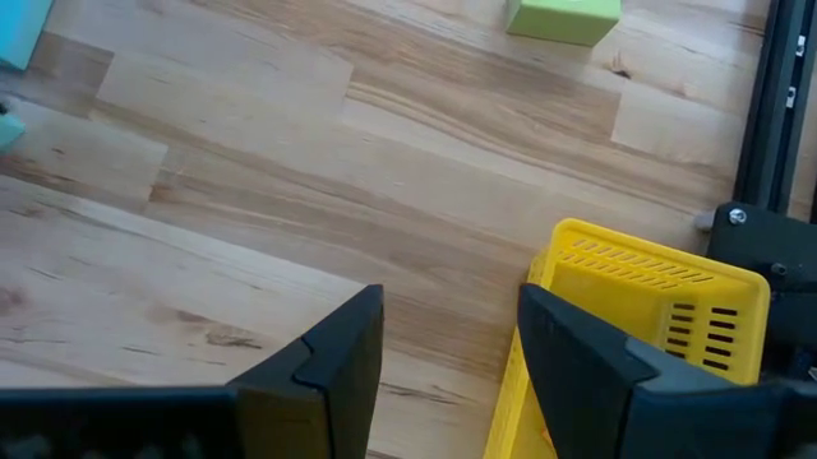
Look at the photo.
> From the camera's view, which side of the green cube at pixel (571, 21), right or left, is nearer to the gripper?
Left.
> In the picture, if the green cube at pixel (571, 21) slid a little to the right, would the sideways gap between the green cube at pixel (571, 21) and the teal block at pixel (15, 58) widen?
Yes.
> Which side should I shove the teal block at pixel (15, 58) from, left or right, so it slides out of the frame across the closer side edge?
Right.
